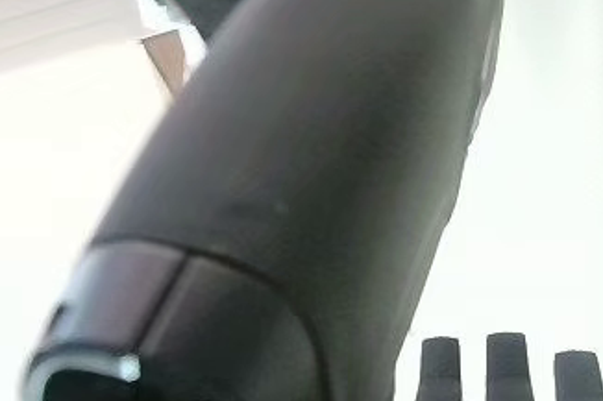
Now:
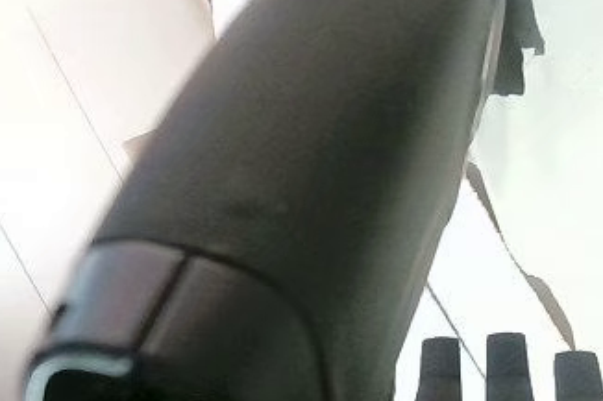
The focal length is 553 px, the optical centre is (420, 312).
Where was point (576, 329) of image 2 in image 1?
out of view
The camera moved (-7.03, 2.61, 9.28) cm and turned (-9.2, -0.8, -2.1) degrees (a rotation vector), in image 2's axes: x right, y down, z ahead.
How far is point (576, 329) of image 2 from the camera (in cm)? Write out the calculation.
In image 1: out of view, so can't triangulate
Depth ≈ 56.1 cm
